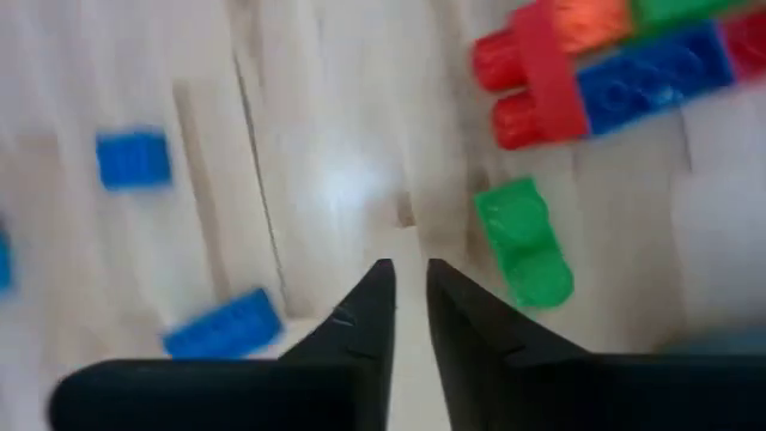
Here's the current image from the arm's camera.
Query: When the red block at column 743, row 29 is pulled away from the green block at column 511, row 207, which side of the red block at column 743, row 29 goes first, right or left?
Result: right
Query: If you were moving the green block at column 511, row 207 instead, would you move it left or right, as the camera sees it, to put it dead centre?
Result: left
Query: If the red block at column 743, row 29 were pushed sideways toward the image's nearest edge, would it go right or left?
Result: right
